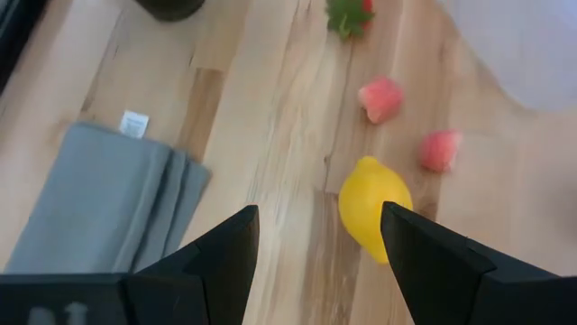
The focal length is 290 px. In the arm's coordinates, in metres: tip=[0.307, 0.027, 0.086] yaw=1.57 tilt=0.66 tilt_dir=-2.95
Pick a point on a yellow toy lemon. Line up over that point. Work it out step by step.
Yellow toy lemon: at (373, 185)
Where the gripper would land: (326, 235)
Offset right in the picture ≈ 0.029 m
Offset up in the picture ≈ 0.025 m
Picture right, in the arm's axes = (cos(yaw), sin(yaw)) = (cos(1.57), sin(1.57)) = (0.001, 1.000)
Picture up, in the arm's axes = (-sin(yaw), cos(yaw)) = (-1.000, 0.001)
Move = offset right * picture right + offset up * picture up = 0.029 * (0.001, 1.000) + 0.025 * (-1.000, 0.001) = (-0.025, 0.029) m
Target = tip + move = (0.307, 0.027) + (-0.025, 0.029) = (0.282, 0.056) m
Distance to move = sqrt((-0.025)^2 + 0.029^2) = 0.038 m
Lined up already (within 0.02 m)? 0.038 >= 0.02, so no
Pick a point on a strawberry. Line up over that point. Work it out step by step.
Strawberry: at (349, 13)
Where the gripper would land: (326, 235)
Offset right in the picture ≈ 0.023 m
Offset up in the picture ≈ 0.158 m
Picture right, in the arm's axes = (cos(yaw), sin(yaw)) = (cos(1.57), sin(1.57)) = (0.001, 1.000)
Picture up, in the arm's axes = (-sin(yaw), cos(yaw)) = (-1.000, 0.001)
Move = offset right * picture right + offset up * picture up = 0.023 * (0.001, 1.000) + 0.158 * (-1.000, 0.001) = (-0.158, 0.023) m
Target = tip + move = (0.307, 0.027) + (-0.158, 0.023) = (0.149, 0.050) m
Distance to move = sqrt((-0.158)^2 + 0.023^2) = 0.160 m
Lined up already (within 0.02 m)? 0.160 >= 0.02, so no
